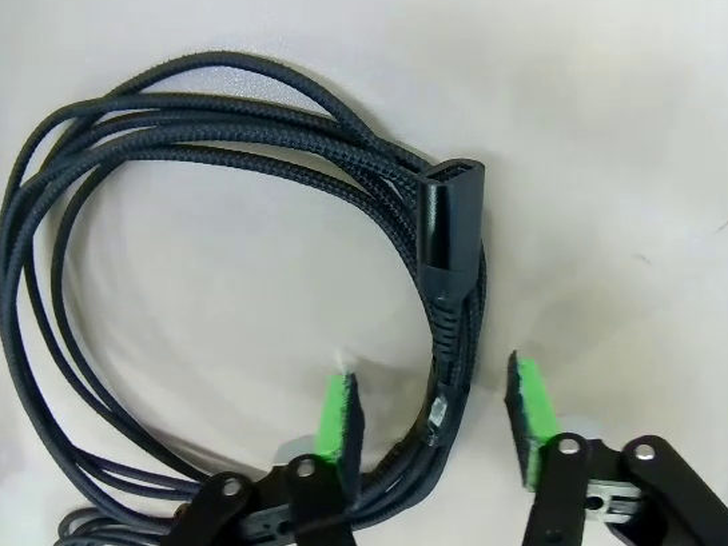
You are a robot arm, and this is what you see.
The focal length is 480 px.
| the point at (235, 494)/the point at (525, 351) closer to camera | The point at (235, 494) |
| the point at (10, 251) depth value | 125 millimeters |
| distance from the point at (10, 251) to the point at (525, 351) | 171 millimeters |
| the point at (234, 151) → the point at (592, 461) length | 120 millimeters |
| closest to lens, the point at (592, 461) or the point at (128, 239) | The point at (592, 461) |
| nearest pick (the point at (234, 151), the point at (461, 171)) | The point at (461, 171) |
